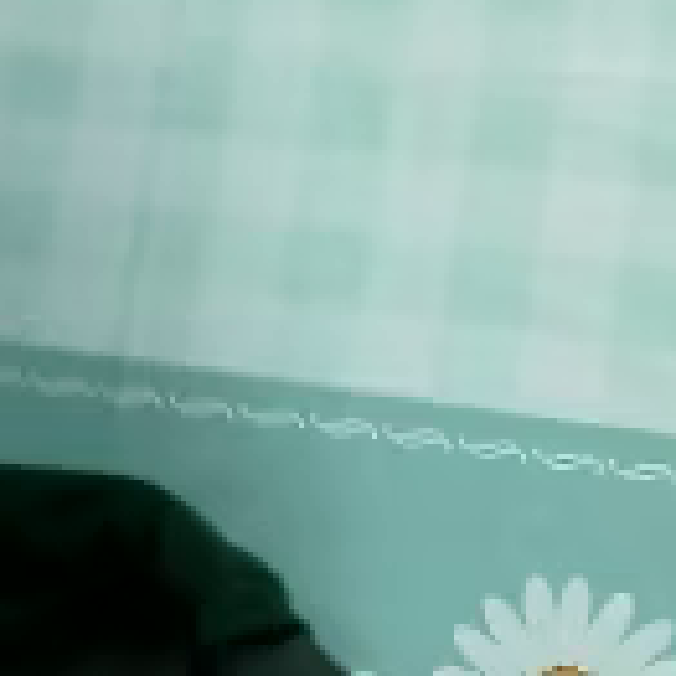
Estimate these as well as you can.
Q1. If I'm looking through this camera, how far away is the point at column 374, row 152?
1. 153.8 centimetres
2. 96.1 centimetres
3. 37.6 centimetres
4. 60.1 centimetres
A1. 4

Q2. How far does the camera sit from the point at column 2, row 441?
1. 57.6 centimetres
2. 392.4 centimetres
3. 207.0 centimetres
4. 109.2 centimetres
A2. 1

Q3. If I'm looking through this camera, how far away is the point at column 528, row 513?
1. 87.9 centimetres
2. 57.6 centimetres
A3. 2

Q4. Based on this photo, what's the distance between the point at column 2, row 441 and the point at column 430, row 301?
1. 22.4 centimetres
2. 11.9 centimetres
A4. 1

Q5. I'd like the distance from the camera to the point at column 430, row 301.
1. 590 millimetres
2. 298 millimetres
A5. 1

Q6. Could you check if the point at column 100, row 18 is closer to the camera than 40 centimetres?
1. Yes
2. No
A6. 2

